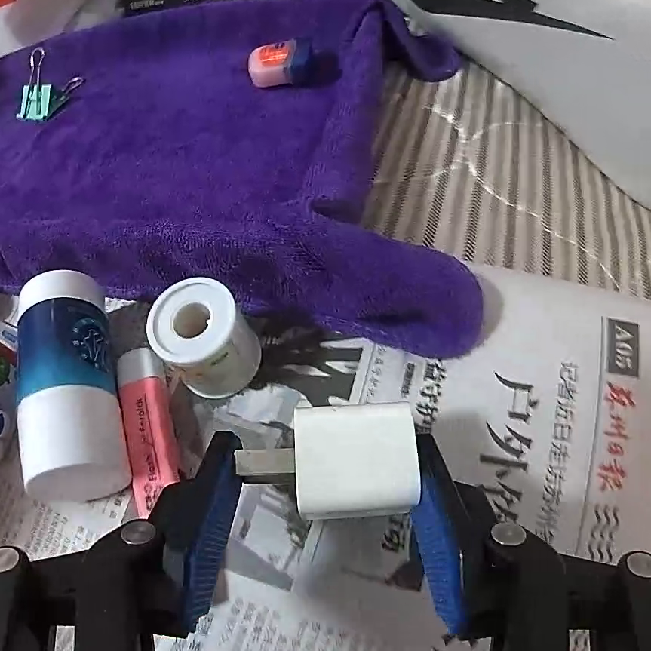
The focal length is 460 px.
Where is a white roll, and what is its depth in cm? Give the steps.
Location: (198, 329)
Opposite edges: (171, 287), (234, 392)
Size in the image = √((234 - 171)² + (392 - 287)²) = 122 px
Actual size ≈ 3.8 cm
Distance from the camera = focal length · actual size / size in the image = 460 · 3.8 / 122 = 14.3 cm
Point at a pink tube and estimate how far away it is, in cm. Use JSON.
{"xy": [152, 445], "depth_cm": 13.2}
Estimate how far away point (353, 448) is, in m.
0.100
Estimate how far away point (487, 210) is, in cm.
18.1
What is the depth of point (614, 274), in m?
0.159
